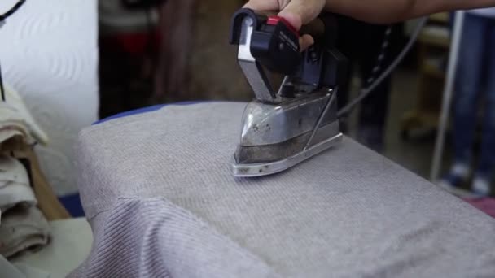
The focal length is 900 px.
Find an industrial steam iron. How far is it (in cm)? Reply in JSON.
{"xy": [296, 96], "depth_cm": 114.3}
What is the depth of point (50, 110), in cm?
158.9
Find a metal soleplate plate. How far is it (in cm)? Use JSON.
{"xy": [284, 162], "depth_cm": 109.6}
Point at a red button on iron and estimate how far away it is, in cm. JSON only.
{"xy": [283, 20], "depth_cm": 105.0}
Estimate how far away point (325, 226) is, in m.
0.983
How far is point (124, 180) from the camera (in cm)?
107.0
